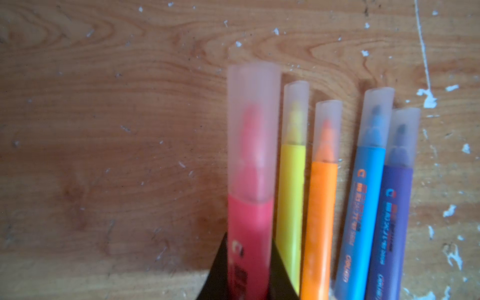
Q: Would the gripper have to move left to line up with the yellow pen at <295, 90>? (Y/N)
A: N
Q: Moving the purple pen at <384, 281> toward the yellow pen at <295, 90>: is that a move to the left or to the right in this view?
A: left
Q: For the gripper to avoid the purple pen at <384, 281>, is the correct image-space direction down or up?
A: up
Q: If the gripper has to get away from the yellow pen at <295, 90>, which way should it move vertically in the image, down or up?
A: down
Q: Does pushing the gripper 0.03 m ahead make its fingertips overshoot the yellow pen at <295, 90>? (Y/N)
A: N
